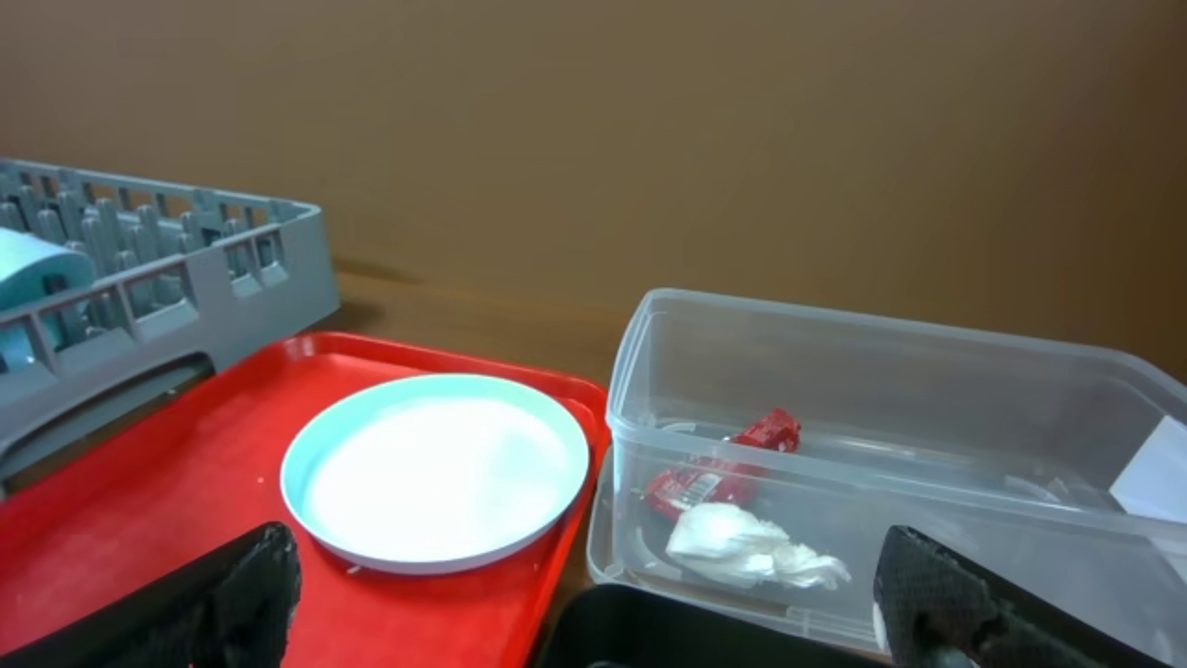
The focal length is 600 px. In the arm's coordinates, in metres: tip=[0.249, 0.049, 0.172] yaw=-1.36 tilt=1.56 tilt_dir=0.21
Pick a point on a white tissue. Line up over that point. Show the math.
White tissue: at (731, 546)
Going straight down, the gripper lands: below the picture
Gap right in the picture ≈ 0.080 m
Gap up in the picture ≈ 0.152 m
Picture right, in the arm's axes = (cos(yaw), sin(yaw)) = (cos(-1.36), sin(-1.36)) = (0.209, -0.978)
Picture up, in the arm's axes = (-sin(yaw), cos(yaw)) = (0.978, 0.209)
Move = gap right × picture right + gap up × picture up = 0.080 × (0.209, -0.978) + 0.152 × (0.978, 0.209) = (0.165, -0.046) m
New position = tip + move = (0.249, 0.049) + (0.165, -0.046) = (0.414, 0.003) m
Distance to move = √(0.165² + (-0.046)²) = 0.171 m
Lined up already (within 0.02 m)? 0.171 ≥ 0.02, so no
